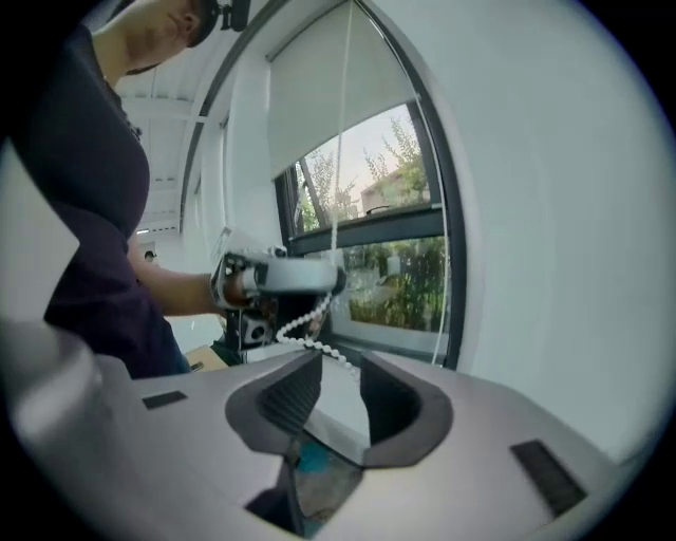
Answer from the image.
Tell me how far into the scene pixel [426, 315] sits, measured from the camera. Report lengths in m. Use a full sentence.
Pixel [426, 315] is at a depth of 0.698 meters.

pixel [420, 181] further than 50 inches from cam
nope

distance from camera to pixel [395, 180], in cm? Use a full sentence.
The z-distance from the camera to pixel [395, 180] is 63.7 centimeters.

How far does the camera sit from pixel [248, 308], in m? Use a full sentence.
The z-distance from the camera to pixel [248, 308] is 0.170 meters.

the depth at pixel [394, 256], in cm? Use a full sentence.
Pixel [394, 256] lies at roughly 72.6 centimeters from the camera.

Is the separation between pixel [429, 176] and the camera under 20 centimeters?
nope

